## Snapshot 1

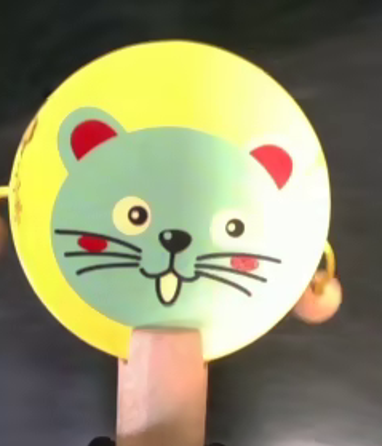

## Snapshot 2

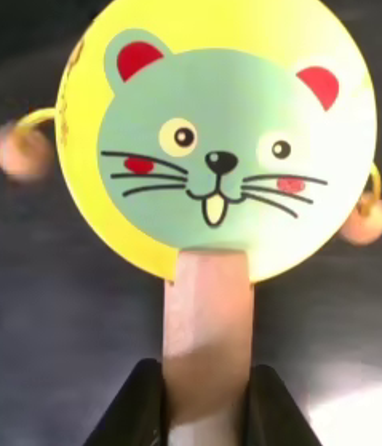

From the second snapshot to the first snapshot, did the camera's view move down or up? up
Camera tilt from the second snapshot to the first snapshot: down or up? up
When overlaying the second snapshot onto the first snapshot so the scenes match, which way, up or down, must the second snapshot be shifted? down
